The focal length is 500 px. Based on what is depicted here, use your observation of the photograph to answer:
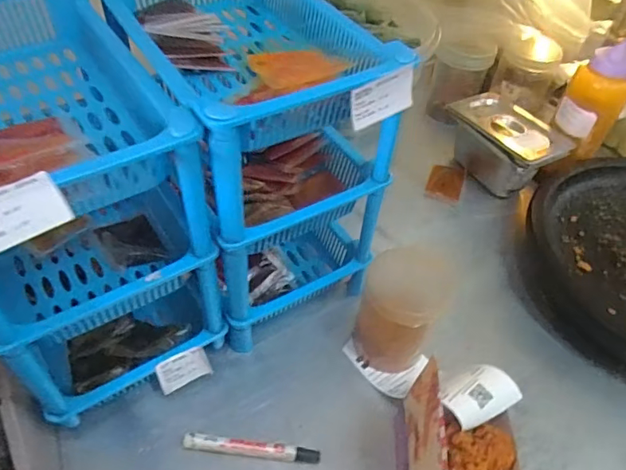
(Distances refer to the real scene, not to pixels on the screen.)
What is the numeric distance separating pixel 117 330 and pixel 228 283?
0.603 feet

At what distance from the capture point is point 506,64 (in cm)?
82.7

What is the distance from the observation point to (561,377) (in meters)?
0.598

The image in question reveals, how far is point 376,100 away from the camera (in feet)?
1.377

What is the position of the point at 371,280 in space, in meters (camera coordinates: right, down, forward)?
(0.065, 0.050, 0.552)

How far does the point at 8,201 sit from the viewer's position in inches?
11.92

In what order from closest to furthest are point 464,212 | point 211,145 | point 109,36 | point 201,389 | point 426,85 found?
point 211,145 < point 109,36 < point 201,389 < point 464,212 < point 426,85

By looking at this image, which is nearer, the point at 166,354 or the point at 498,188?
the point at 166,354

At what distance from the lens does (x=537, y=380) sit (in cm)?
59.2

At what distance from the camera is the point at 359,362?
59.9 centimetres

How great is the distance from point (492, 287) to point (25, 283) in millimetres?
559

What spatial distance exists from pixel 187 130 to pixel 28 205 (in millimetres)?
117

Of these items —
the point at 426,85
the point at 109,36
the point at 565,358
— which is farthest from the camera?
the point at 426,85

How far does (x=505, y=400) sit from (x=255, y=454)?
10.32 inches

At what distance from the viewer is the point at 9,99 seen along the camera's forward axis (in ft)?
1.533

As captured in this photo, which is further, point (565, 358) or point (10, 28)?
point (565, 358)

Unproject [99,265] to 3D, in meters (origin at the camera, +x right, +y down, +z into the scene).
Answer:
(-0.216, 0.031, 0.502)

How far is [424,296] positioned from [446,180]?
25.0cm

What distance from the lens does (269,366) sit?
594 mm

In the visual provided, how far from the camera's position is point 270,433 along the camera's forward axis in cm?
54.6

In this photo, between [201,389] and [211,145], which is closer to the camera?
[211,145]

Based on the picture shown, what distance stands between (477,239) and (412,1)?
397mm

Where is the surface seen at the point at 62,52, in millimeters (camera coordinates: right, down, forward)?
(-259, -188, 516)
